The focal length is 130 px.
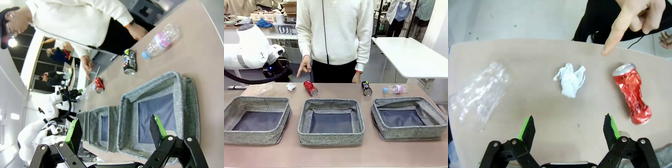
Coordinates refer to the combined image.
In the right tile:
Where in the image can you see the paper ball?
(569,81)

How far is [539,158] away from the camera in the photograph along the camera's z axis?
0.249 meters

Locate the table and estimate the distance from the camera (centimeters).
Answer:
[535, 49], 24.3 centimeters

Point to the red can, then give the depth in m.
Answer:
[631,94], 0.226 m

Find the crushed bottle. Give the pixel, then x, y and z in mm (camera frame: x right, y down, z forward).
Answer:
(478, 93), at (-180, 15, 232)

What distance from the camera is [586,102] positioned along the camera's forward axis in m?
0.256

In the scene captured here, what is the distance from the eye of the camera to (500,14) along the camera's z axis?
1033mm

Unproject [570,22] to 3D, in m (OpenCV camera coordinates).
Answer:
(0.084, -0.599, 1.089)

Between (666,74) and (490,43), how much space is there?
0.465m

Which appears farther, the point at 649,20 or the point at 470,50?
the point at 470,50

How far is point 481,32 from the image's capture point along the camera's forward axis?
3.347 ft

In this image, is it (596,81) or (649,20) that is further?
(596,81)

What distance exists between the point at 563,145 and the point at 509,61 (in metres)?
0.210

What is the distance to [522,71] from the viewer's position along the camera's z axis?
241 millimetres

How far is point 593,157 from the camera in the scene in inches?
10.33

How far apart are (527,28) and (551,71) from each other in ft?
3.262

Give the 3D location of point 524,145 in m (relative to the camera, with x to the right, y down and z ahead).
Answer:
(-0.032, 0.050, 0.097)

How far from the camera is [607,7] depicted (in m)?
0.390

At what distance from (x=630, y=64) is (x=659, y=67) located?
0.147 meters

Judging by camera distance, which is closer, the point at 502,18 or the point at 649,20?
the point at 649,20

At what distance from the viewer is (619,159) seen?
2.89 inches
